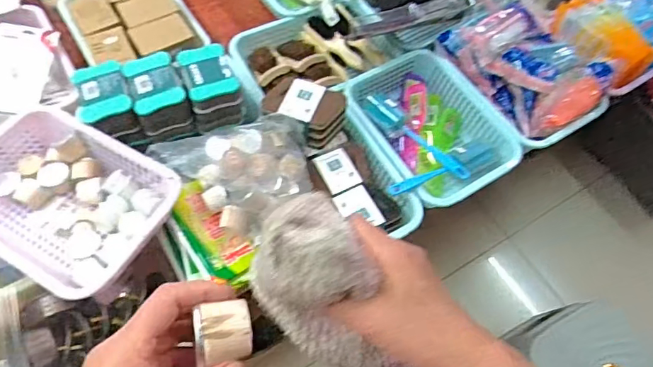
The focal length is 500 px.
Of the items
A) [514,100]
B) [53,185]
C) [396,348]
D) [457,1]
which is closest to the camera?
[396,348]

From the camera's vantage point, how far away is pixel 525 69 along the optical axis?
0.984 m

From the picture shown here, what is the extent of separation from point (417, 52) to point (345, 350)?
2.755ft

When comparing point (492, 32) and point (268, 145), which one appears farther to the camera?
point (492, 32)

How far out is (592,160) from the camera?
1.876 m

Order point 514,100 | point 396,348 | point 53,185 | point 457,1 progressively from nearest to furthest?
point 396,348 < point 53,185 < point 514,100 < point 457,1

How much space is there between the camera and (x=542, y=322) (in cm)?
118.5

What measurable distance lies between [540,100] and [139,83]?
737 millimetres

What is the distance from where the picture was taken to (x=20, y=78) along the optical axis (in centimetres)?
93.0

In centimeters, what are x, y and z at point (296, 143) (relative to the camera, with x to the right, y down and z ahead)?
(-5.1, -6.8, 84.9)

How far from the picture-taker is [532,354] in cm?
119.8

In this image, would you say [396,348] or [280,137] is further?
[280,137]

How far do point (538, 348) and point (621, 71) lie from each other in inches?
25.55

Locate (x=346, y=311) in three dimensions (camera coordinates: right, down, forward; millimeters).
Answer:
(13, 84, 328)

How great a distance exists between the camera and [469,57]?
1.029 metres

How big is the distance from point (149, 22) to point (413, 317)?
90.6 centimetres

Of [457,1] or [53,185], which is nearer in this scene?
[53,185]

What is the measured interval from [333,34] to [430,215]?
3.835 ft

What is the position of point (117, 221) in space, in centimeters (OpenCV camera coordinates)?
(-31.0, 5.6, 74.0)

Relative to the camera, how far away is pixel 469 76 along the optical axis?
103.4 cm

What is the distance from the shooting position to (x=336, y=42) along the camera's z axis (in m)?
1.050

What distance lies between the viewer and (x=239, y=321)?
30.9cm

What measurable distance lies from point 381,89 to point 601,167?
1.188 meters
